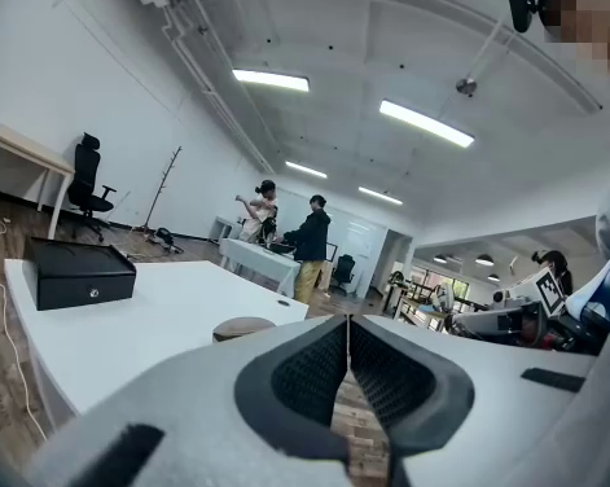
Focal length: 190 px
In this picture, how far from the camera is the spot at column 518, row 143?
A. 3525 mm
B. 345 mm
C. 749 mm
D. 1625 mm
D
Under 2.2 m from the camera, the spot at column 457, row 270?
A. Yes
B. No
B
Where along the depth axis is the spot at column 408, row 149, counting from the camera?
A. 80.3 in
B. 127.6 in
B
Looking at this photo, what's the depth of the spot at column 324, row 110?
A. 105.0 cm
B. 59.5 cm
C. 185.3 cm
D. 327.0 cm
D
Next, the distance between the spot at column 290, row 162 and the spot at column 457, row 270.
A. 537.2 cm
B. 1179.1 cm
A
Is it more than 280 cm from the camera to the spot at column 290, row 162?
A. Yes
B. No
A
